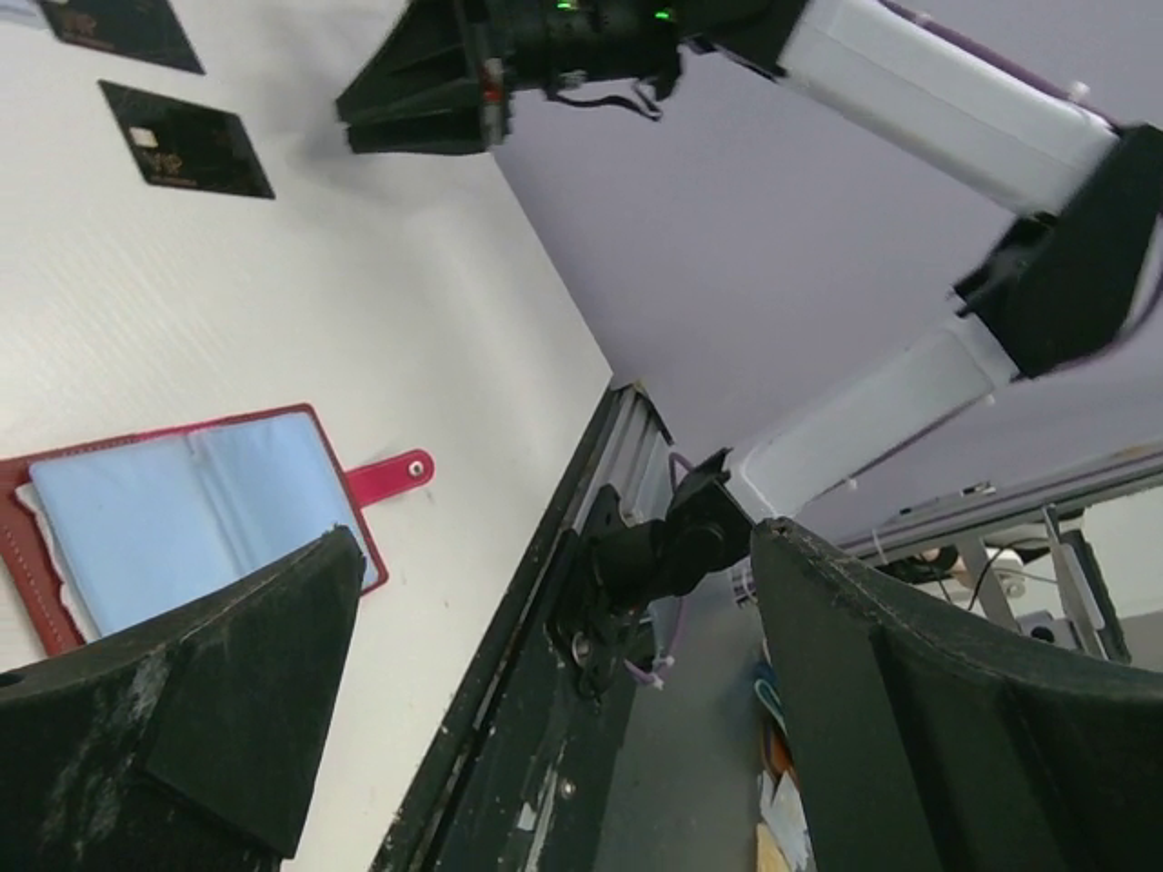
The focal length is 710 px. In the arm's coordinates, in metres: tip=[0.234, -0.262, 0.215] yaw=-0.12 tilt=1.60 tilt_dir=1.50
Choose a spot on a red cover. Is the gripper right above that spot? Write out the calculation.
Red cover: at (22, 545)
Spot straight below the gripper: (54, 733)
Offset right in the image ~ -0.038 m
Offset up in the image ~ 0.050 m
Image right, in the arm's axes = (cos(yaw), sin(yaw)) = (cos(-0.12), sin(-0.12)) = (0.993, -0.120)
Image up, in the arm's axes = (-sin(yaw), cos(yaw)) = (0.120, 0.993)
Move = offset right * image right + offset up * image up = -0.038 * (0.993, -0.120) + 0.050 * (0.120, 0.993) = (-0.032, 0.054) m
Goal = tip + move = (0.234, -0.262) + (-0.032, 0.054) = (0.202, -0.208) m
Distance to move = sqrt((-0.032)**2 + 0.054**2) = 0.063 m
Lined up (within 0.02 m)? 0.063 >= 0.02, so no
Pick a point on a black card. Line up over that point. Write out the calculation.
Black card: at (191, 146)
Spot straight below the gripper: (54, 733)
Offset right in the image ~ -0.077 m (measured parallel to the ground, though from here the point appears right of the landing spot)
Offset up in the image ~ 0.280 m
Image right, in the arm's axes = (cos(yaw), sin(yaw)) = (cos(-0.12), sin(-0.12)) = (0.993, -0.120)
Image up, in the arm's axes = (-sin(yaw), cos(yaw)) = (0.120, 0.993)
Move = offset right * image right + offset up * image up = -0.077 * (0.993, -0.120) + 0.280 * (0.120, 0.993) = (-0.043, 0.287) m
Goal = tip + move = (0.234, -0.262) + (-0.043, 0.287) = (0.191, 0.025) m
Distance to move = sqrt((-0.043)**2 + 0.287**2) = 0.290 m
Lined up already (within 0.02 m)? 0.290 >= 0.02, so no
